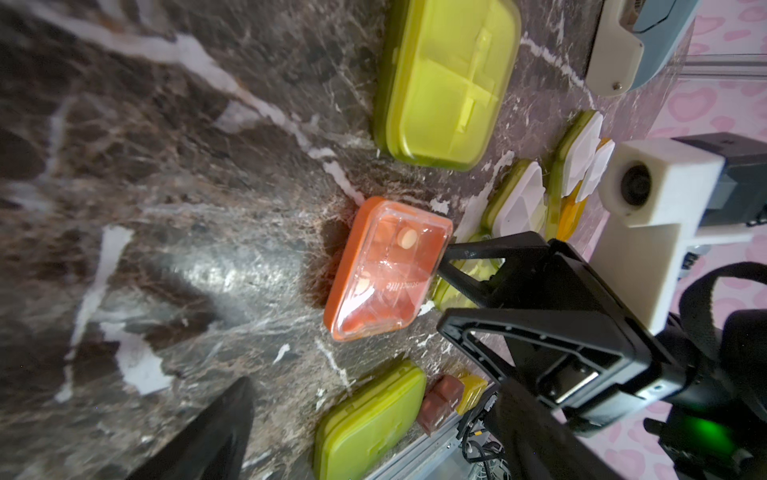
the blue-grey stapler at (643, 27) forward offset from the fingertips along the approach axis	19.0 centimetres
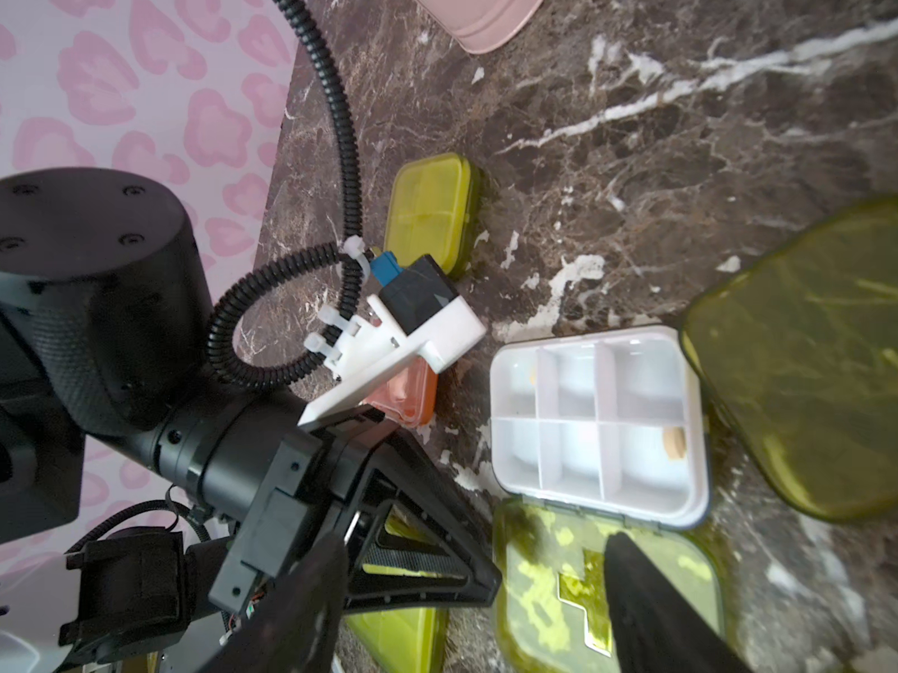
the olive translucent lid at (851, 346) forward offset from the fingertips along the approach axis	4.0 centimetres
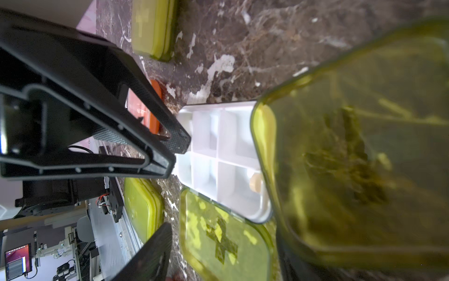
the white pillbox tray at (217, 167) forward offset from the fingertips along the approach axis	2.1 centimetres
